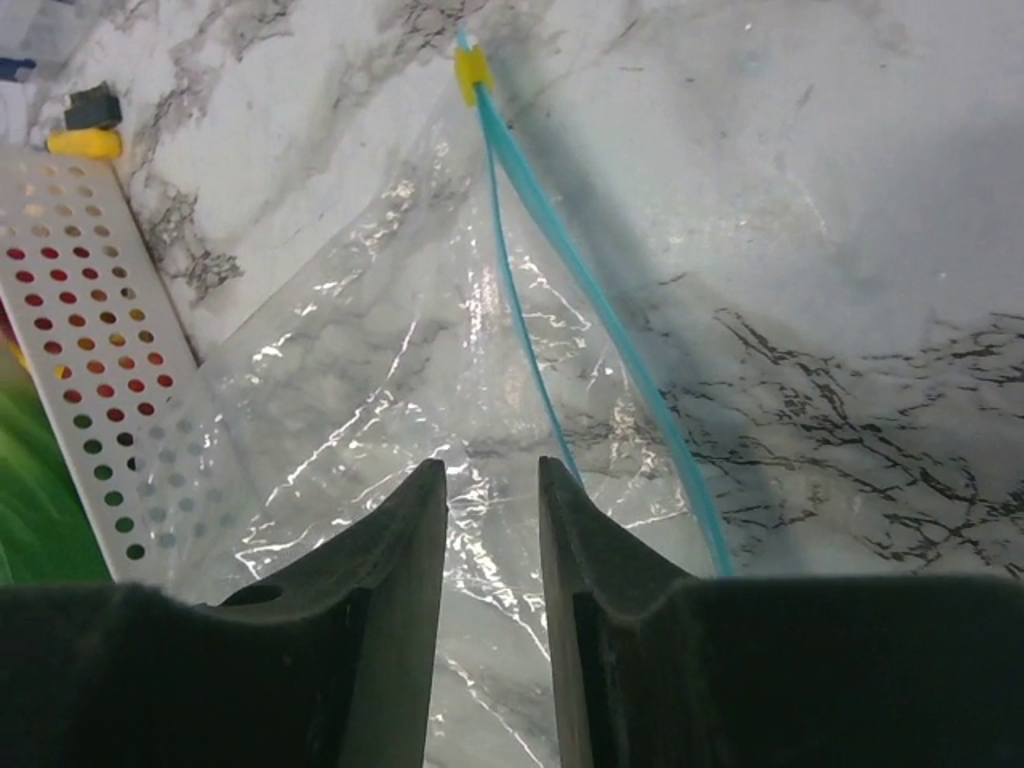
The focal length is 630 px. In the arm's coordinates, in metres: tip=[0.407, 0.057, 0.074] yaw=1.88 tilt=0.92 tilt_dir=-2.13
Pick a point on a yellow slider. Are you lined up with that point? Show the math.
Yellow slider: at (471, 72)
Spot straight below the gripper: (622, 418)
Error right in the image ≈ -0.040 m
Error up in the image ≈ 0.102 m
Image right, in the arm's axes = (cos(yaw), sin(yaw)) = (cos(1.88), sin(1.88)) = (-0.304, 0.953)
Image up, in the arm's axes = (-sin(yaw), cos(yaw)) = (-0.953, -0.304)
Move = error right × image right + error up × image up = -0.040 × (-0.304, 0.953) + 0.102 × (-0.953, -0.304) = (-0.085, -0.069) m
Target = tip + move = (0.407, 0.057) + (-0.085, -0.069) = (0.322, -0.012) m
Distance to move = √((-0.085)² + (-0.069)²) = 0.109 m
Lined up (within 0.02 m)? 0.109 ≥ 0.02, so no
